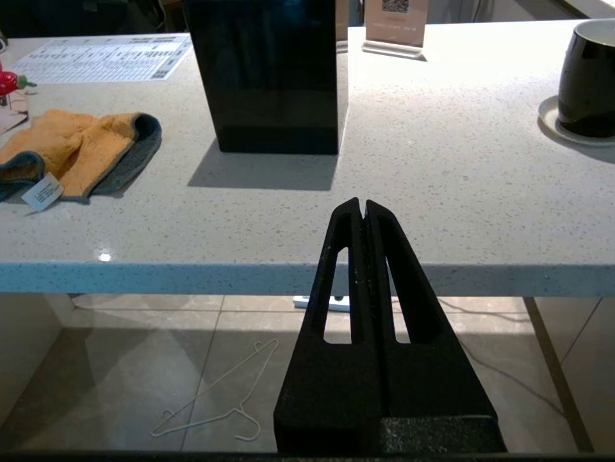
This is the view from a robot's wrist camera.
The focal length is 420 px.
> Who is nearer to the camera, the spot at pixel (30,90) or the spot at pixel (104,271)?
the spot at pixel (104,271)
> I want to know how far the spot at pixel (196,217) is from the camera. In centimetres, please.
That's 39.5 cm.
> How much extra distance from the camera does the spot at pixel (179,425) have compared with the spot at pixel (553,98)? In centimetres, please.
I'd say 66.9 cm.
